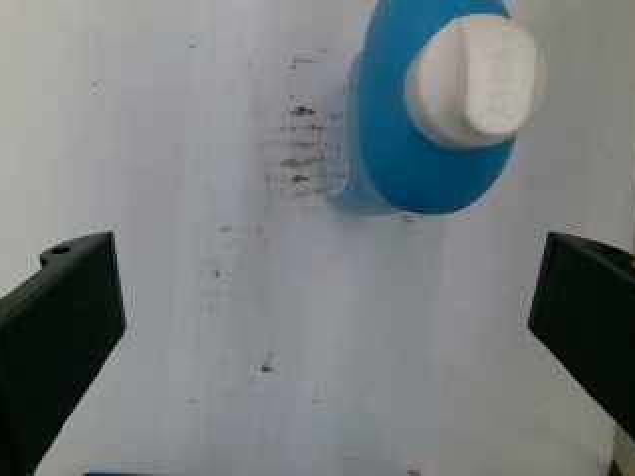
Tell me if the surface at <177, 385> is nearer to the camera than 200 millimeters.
Nope
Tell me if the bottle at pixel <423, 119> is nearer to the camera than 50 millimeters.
Nope
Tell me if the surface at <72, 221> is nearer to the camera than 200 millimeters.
Nope
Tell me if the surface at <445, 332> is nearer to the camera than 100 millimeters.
Nope
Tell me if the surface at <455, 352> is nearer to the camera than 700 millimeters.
Yep
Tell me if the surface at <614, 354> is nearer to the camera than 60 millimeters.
Nope
